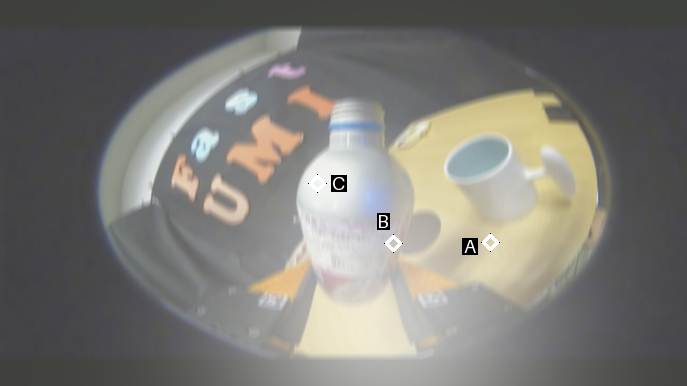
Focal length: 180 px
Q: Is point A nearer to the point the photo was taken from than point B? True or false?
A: false
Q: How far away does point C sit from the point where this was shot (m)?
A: 0.081 m
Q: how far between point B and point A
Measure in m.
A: 0.113 m
